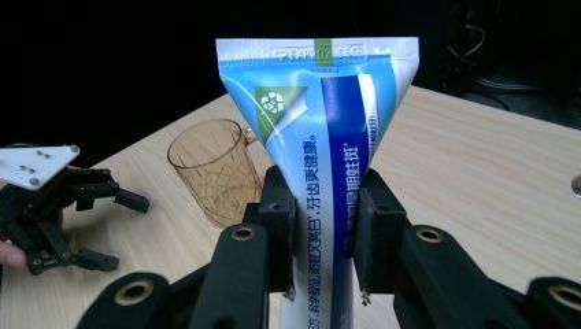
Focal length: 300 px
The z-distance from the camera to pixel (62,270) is three hundred forty-one millimetres.
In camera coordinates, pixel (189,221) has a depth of three hundred sixty-two millimetres.
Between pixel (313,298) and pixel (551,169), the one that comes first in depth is pixel (313,298).
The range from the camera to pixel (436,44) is one thousand two hundred eighteen millimetres.
